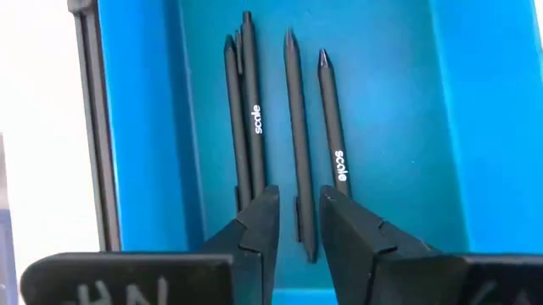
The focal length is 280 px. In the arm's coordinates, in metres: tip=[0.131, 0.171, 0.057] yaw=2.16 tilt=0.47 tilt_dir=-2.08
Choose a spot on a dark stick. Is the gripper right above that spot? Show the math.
Dark stick: pixel (304, 200)
Spot straight below the gripper: (314, 192)
Error right in the image ~ -0.006 m
Error up in the image ~ -0.006 m
Image right, in the arm's axes = (cos(yaw), sin(yaw)) = (cos(2.16), sin(2.16)) = (-0.556, 0.831)
Image up, in the arm's axes = (-sin(yaw), cos(yaw)) = (-0.831, -0.556)
Move = error right * image right + error up * image up = -0.006 * (-0.556, 0.831) + (-0.006) * (-0.831, -0.556) = (0.008, -0.002) m
New position = tip + move = (0.131, 0.171) + (0.008, -0.002) = (0.139, 0.169) m
Distance to move = sqrt(0.008**2 + (-0.002)**2) = 0.008 m
Lined up (within 0.02 m)? 0.008 < 0.02, so yes
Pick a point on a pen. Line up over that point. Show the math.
Pen: pixel (240, 165)
Spot straight below the gripper: (314, 192)
Error right in the image ~ -0.048 m
Error up in the image ~ 0.018 m
Image right, in the arm's axes = (cos(yaw), sin(yaw)) = (cos(2.16), sin(2.16)) = (-0.556, 0.831)
Image up, in the arm's axes = (-sin(yaw), cos(yaw)) = (-0.831, -0.556)
Move = error right * image right + error up * image up = -0.048 * (-0.556, 0.831) + 0.018 * (-0.831, -0.556) = (0.012, -0.050) m
New position = tip + move = (0.131, 0.171) + (0.012, -0.050) = (0.143, 0.121) m
Distance to move = sqrt(0.012**2 + (-0.050)**2) = 0.051 m
Lined up before moving (within 0.02 m)? 0.051 >= 0.02, so no
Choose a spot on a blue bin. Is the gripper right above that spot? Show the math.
Blue bin: pixel (436, 58)
Spot straight below the gripper: (314, 192)
Error right in the image ~ 0.073 m
Error up in the image ~ 0.079 m
Image right, in the arm's axes = (cos(yaw), sin(yaw)) = (cos(2.16), sin(2.16)) = (-0.556, 0.831)
Image up, in the arm's axes = (-sin(yaw), cos(yaw)) = (-0.831, -0.556)
Move = error right * image right + error up * image up = 0.073 * (-0.556, 0.831) + 0.079 * (-0.831, -0.556) = (-0.106, 0.017) m
New position = tip + move = (0.131, 0.171) + (-0.106, 0.017) = (0.025, 0.188) m
Distance to move = sqrt((-0.106)**2 + 0.017**2) = 0.107 m
Lined up (within 0.02 m)? 0.107 >= 0.02, so no
